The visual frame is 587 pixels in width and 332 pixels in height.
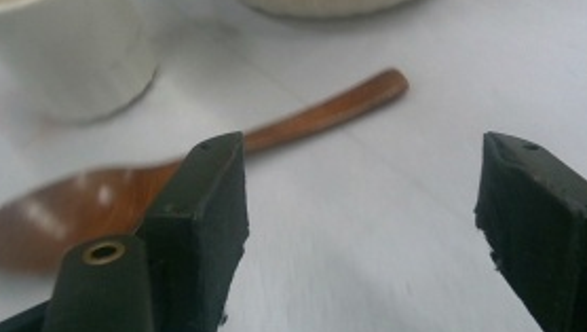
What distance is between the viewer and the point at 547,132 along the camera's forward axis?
181 millimetres

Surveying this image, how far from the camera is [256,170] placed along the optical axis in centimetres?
19.4

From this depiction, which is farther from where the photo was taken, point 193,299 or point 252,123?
point 252,123

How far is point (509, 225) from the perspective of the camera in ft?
0.278

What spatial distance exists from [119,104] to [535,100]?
19.0 cm

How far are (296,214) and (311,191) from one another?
1.1 centimetres

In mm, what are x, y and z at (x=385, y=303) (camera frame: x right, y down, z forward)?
(31, 46, 154)

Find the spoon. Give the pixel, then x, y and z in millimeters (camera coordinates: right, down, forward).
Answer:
(140, 189), at (-60, 9, 184)

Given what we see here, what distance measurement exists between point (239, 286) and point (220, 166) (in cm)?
9.0

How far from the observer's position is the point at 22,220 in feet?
0.586

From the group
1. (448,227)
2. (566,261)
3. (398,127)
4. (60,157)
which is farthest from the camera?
(60,157)

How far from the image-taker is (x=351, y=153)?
191mm

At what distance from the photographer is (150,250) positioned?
73mm

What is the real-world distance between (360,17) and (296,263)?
0.460ft

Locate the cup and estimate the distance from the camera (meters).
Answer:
(55,20), 0.181 meters

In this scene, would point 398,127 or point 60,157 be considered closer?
point 398,127

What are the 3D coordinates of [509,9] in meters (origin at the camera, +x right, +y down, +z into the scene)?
(0.112, -0.081, 0.227)

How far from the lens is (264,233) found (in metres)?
0.176

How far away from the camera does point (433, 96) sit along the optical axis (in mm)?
201
